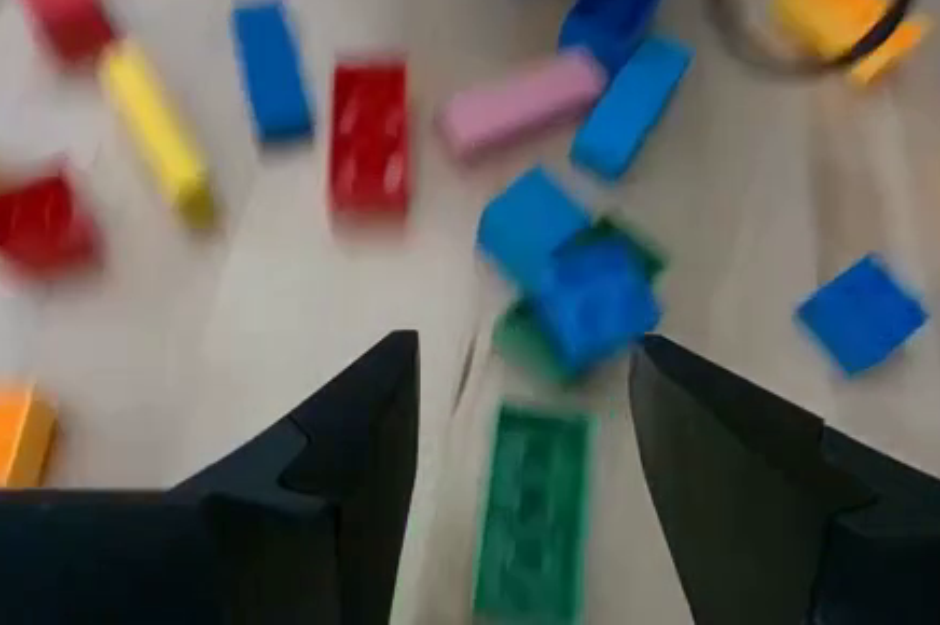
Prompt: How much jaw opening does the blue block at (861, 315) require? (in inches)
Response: 1.3 in

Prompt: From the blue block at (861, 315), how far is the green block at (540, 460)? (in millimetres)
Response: 134 mm

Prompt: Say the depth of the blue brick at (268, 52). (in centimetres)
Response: 30.2 cm

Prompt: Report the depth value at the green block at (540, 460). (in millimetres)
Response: 225 mm

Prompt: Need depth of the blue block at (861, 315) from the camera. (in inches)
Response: 10.1 in

